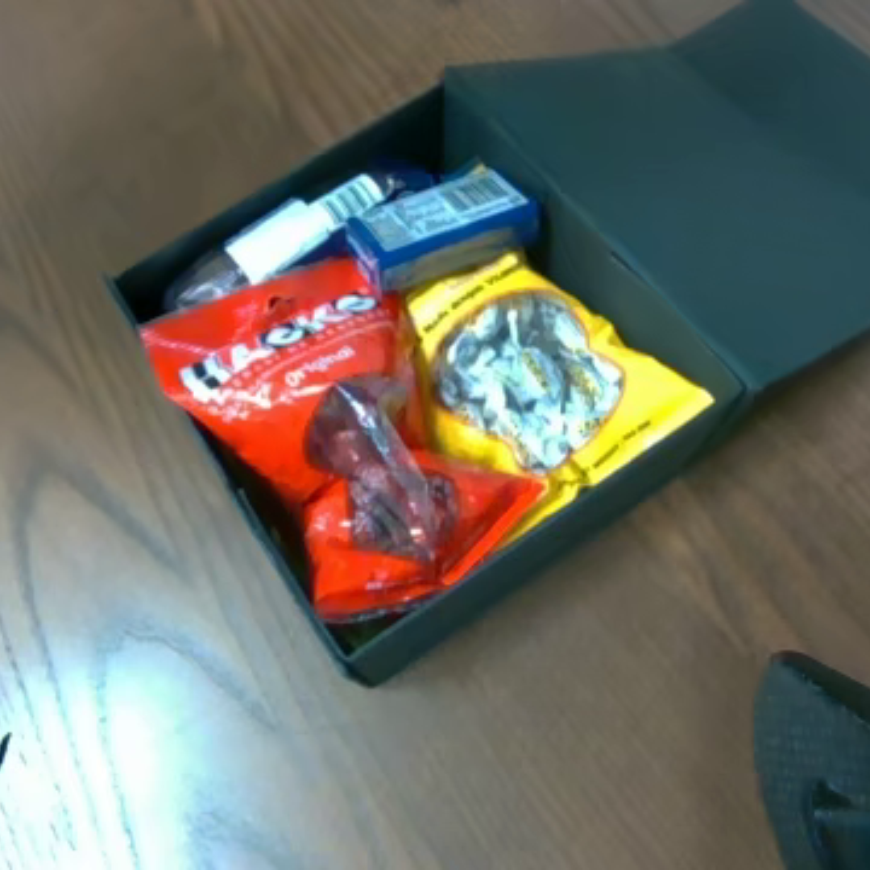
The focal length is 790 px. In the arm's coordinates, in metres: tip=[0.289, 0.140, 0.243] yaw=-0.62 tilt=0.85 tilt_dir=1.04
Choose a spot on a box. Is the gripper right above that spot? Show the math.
Box: pixel (772, 196)
Going straight down, the gripper lands at: (424, 759)
Error right in the picture: about 0.177 m
Error up in the picture: about 0.253 m
Picture right, in the arm's axes = (cos(yaw), sin(yaw)) = (cos(-0.62), sin(-0.62)) = (0.814, -0.581)
Picture up, in the arm's axes = (-sin(yaw), cos(yaw)) = (0.581, 0.814)
Move = error right * picture right + error up * picture up = 0.177 * (0.814, -0.581) + 0.253 * (0.581, 0.814) = (0.291, 0.103) m
New position = tip + move = (0.289, 0.140) + (0.291, 0.103) = (0.580, 0.243) m
Distance to move = sqrt(0.291^2 + 0.103^2) = 0.309 m
Lined up (within 0.02 m)? 0.309 >= 0.02, so no
